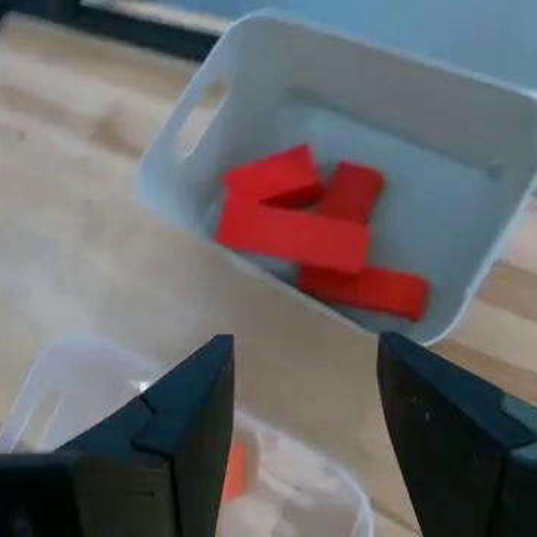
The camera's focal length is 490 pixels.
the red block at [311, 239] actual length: 3.6 in
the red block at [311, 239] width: 1.1 in
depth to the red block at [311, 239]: 11.4 in
